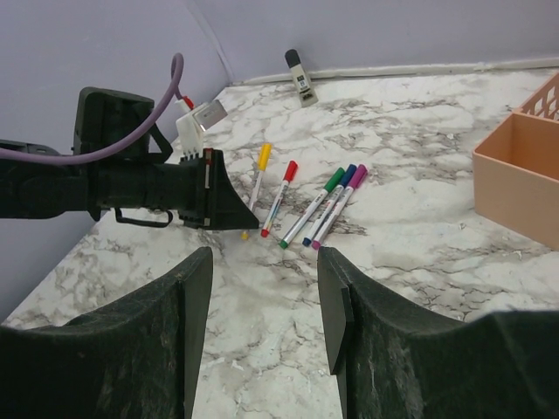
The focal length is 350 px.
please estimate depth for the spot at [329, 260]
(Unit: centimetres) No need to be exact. Around 12 cm.
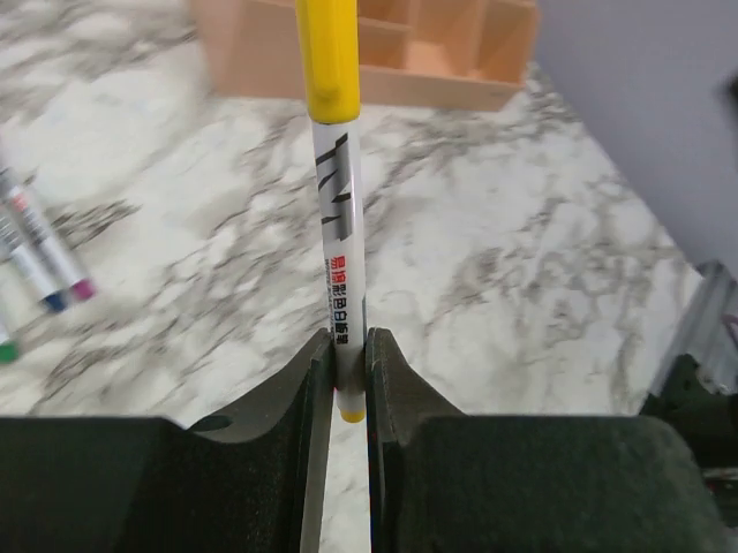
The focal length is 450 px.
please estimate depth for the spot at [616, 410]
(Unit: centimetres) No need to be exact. Around 42 cm.
